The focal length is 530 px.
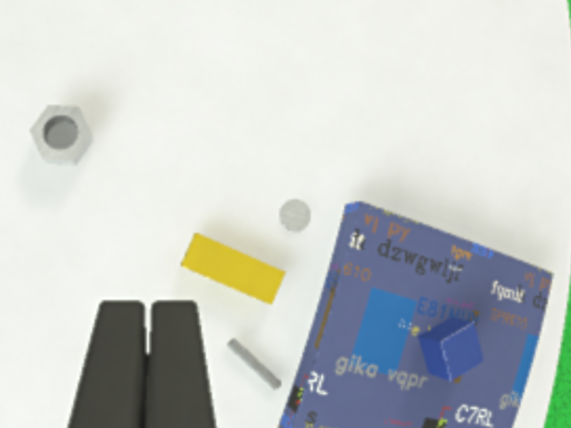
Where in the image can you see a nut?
(57, 118)

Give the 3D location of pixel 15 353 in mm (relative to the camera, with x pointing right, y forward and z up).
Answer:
(-186, 329, -102)

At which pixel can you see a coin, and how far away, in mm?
(294, 215), 395 mm

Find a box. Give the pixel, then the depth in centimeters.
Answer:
(381, 357), 38.0 centimeters

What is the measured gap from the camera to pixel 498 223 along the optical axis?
0.454 meters

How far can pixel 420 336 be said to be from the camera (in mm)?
386

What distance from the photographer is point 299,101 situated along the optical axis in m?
0.405

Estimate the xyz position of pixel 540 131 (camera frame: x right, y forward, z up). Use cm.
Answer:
(25.4, 48.0, 7.6)

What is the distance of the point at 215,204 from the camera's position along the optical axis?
380 mm

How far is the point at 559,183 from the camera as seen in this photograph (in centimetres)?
48.3

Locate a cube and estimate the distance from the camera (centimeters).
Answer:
(450,349), 36.2 centimeters

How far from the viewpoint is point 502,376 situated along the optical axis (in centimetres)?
41.4

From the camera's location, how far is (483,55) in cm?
46.6

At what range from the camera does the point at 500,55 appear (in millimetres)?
473

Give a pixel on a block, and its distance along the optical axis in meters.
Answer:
(231, 269), 0.365 meters
